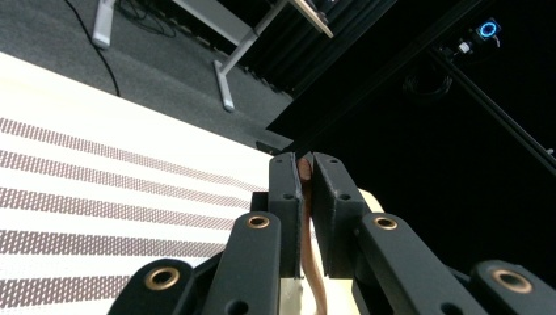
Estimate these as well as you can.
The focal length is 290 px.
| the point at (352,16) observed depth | 224 centimetres. |
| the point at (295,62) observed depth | 247 centimetres. |
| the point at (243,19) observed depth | 197 centimetres. |
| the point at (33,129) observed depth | 17 centimetres. |
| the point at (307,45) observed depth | 236 centimetres. |
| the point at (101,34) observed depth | 132 centimetres. |
